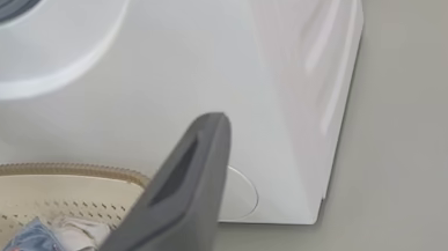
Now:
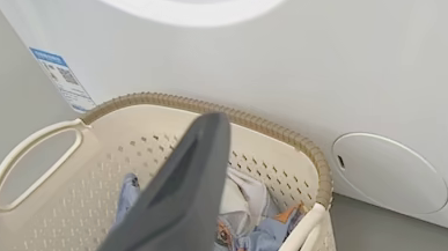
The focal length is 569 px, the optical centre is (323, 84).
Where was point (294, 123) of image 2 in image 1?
[123, 165]
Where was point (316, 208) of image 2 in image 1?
hidden
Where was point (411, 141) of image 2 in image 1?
hidden
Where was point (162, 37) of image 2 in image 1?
out of view
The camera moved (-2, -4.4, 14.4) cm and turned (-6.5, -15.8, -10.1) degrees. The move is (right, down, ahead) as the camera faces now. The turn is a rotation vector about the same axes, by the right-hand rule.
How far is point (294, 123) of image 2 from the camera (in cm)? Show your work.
In image 1: (123, 165)
Lens distortion: small
Corrected for the turn = (123, 165) rotated by (6.5, 15.8, 10.1) degrees = (283, 77)
Disparity in y = 77 − 123 = -46 px
Pixels from centre = 77 − 84 = -7 px
Depth = (focal length × move down − pixels from centre × move ahead) / disparity = (569 × (-4.4) − (-7) × 14.4) / (-46) = (-2503.6 − (-100.8)) / (-46) = -2402.8 / (-46) = 52.2 cm
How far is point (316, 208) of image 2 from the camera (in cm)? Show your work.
In image 1: hidden, so can't triangulate
Depth by eye ≈ 41.8 cm
